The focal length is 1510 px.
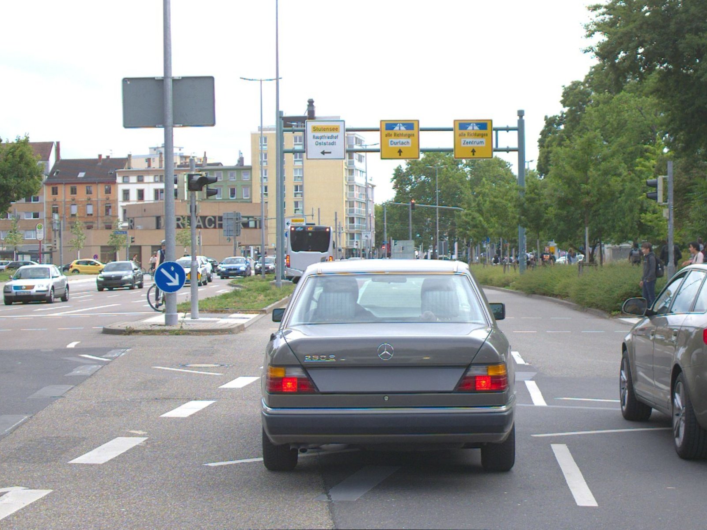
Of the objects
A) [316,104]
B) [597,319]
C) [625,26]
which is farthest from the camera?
[316,104]

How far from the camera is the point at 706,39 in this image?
170 ft

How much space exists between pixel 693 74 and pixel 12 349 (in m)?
42.4

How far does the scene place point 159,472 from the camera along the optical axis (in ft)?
33.9

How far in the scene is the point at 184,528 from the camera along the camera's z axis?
8.29 m

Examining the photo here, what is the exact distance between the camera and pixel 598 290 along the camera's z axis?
1541 inches

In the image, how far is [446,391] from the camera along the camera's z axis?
8914mm

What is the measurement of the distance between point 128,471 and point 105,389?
19.0ft

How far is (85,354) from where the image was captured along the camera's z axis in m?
21.1

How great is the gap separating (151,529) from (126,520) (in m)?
0.31

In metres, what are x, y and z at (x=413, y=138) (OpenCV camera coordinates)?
(2.66, -5.56, 66.71)

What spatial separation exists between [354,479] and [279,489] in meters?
0.51

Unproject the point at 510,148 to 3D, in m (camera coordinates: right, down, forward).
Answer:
(6.91, -5.10, 66.78)

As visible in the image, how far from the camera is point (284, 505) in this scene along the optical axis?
9.07 meters

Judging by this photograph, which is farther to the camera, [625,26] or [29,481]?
[625,26]

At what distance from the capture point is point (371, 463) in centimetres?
1072

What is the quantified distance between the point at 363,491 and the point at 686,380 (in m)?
2.83

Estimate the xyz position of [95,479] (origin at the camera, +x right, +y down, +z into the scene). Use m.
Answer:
(-1.70, 1.40, 9.98)

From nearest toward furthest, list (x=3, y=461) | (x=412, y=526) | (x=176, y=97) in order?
(x=412, y=526) → (x=3, y=461) → (x=176, y=97)

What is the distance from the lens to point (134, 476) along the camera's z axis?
10.0 metres

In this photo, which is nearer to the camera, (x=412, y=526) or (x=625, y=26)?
(x=412, y=526)

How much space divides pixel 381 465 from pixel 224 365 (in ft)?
29.6

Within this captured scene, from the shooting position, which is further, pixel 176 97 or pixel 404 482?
pixel 176 97
